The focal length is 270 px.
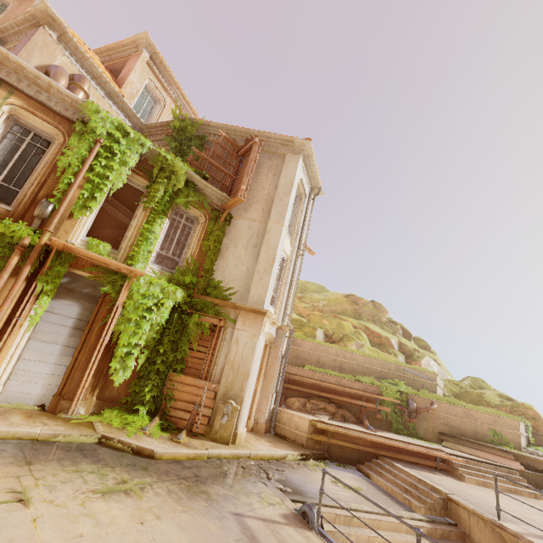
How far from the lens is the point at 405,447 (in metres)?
10.1

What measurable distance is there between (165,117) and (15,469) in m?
17.1

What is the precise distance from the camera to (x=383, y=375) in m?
15.7

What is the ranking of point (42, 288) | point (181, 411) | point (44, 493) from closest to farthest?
point (44, 493)
point (42, 288)
point (181, 411)

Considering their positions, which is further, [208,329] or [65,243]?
[208,329]

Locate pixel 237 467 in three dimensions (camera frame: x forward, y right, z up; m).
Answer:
(7.52, -0.93, -5.42)

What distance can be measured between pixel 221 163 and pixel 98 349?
30.9ft

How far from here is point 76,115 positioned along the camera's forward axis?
29.0 ft

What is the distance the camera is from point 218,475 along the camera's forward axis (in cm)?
667

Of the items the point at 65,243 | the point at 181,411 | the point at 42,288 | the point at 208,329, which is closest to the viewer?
the point at 65,243

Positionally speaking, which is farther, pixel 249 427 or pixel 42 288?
pixel 249 427

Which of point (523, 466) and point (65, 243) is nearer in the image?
point (65, 243)

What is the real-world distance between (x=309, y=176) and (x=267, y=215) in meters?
4.37

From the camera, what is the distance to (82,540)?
3637 mm

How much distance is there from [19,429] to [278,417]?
8680mm

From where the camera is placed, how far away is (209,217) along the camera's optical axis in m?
11.7

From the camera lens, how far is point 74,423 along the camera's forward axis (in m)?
7.28

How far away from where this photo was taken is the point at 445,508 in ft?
25.1

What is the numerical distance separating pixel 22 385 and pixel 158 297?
421cm

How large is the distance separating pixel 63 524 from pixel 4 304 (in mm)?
5629

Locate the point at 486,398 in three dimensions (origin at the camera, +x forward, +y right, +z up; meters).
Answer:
(18.11, 14.35, -8.46)

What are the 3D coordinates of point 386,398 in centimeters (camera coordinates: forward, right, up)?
(1292, 547, -604)

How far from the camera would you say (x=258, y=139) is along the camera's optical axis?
12.0 m
